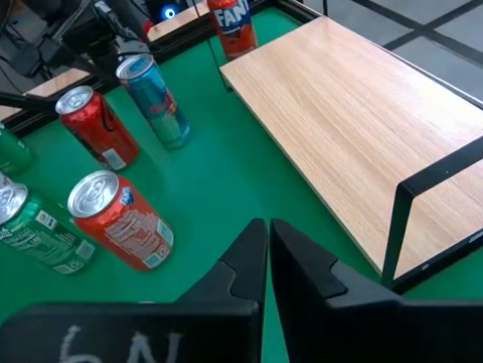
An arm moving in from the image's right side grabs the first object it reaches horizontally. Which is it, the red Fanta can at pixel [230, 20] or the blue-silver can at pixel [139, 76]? the red Fanta can
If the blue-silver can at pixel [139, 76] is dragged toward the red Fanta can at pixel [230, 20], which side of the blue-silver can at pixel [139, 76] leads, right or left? right
